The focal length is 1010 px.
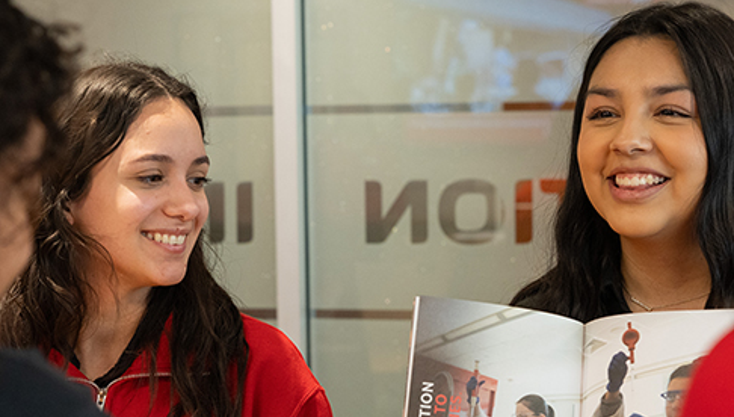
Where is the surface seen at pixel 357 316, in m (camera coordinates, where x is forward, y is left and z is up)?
(2.77, 0.03, -0.30)

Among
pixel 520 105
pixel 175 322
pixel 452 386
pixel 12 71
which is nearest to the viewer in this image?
pixel 12 71

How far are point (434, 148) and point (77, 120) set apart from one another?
1170 millimetres

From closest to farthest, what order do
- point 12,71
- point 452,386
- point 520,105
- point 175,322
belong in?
point 12,71 < point 452,386 < point 175,322 < point 520,105

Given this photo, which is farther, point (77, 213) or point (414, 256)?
point (414, 256)

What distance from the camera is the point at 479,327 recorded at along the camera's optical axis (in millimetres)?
1339

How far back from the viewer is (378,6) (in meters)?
2.73

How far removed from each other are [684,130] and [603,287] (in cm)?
30

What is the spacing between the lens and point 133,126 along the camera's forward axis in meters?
1.76

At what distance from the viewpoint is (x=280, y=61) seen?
8.95 ft

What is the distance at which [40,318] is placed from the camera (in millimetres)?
1750

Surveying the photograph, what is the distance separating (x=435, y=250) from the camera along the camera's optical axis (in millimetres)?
2721

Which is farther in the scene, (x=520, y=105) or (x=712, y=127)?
(x=520, y=105)

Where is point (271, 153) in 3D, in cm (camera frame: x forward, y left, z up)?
(278, 26, 15)

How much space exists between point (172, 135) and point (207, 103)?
1030 millimetres

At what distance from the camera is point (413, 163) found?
2728mm

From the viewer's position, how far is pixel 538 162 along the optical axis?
2.66 meters

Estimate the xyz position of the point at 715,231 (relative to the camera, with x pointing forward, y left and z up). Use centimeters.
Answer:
(151, -52, -4)

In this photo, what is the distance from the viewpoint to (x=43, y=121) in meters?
0.75

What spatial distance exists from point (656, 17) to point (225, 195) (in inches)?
57.8

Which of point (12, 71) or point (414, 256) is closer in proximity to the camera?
point (12, 71)

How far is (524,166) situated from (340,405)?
82 cm

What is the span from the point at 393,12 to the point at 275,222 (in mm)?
649
